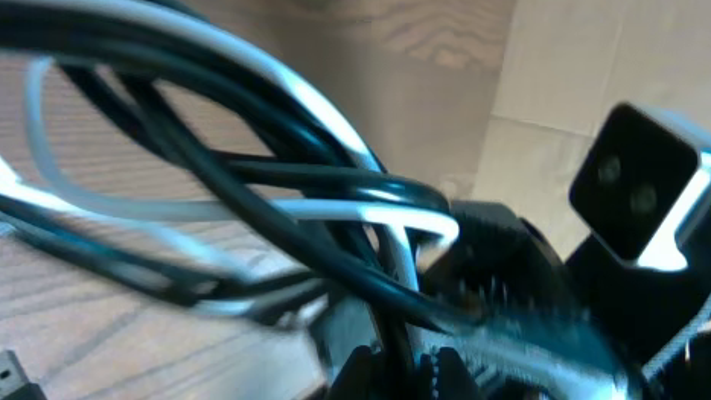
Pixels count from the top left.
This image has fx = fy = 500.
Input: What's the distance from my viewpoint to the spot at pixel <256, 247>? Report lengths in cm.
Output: I'd say 40.6 centimetres.
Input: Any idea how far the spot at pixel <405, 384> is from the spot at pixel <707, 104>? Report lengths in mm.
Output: They're about 800 millimetres apart.
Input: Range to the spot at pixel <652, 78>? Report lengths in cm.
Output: The depth is 70.2 centimetres.
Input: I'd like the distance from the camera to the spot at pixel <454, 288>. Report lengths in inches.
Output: I'd estimate 6.9 inches.
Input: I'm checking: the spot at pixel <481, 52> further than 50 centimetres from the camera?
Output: yes
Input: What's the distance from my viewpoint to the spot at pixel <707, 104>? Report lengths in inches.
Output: Roughly 26.5 inches.
